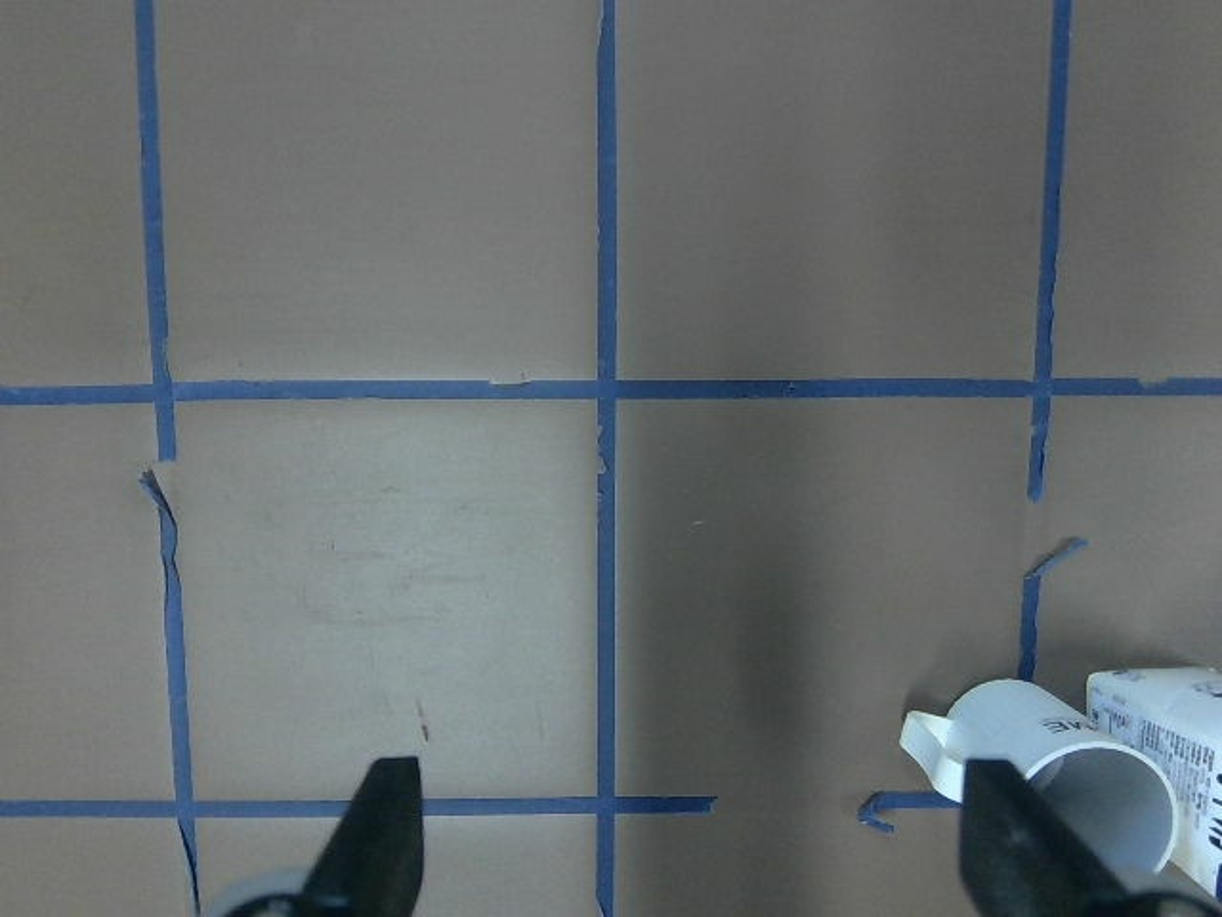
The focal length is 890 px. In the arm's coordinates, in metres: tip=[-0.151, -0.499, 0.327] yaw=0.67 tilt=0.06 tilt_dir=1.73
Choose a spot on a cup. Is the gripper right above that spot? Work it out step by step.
Cup: at (1100, 784)
Going straight down, the gripper lands at: (626, 530)
Gap right in the image ≈ 0.243 m
Gap up in the image ≈ -0.135 m
Image right, in the arm's axes = (cos(yaw), sin(yaw)) = (cos(0.67), sin(0.67)) = (0.784, 0.621)
Image up, in the arm's axes = (-sin(yaw), cos(yaw)) = (-0.621, 0.784)
Move = gap right * image right + gap up * image up = 0.243 * (0.784, 0.621) + (-0.135) * (-0.621, 0.784) = (0.274, 0.045) m
New position = tip + move = (-0.151, -0.499) + (0.274, 0.045) = (0.123, -0.454) m
Distance to move = sqrt(0.274^2 + 0.045^2) = 0.278 m
Lined up (within 0.02 m)? 0.278 >= 0.02, so no
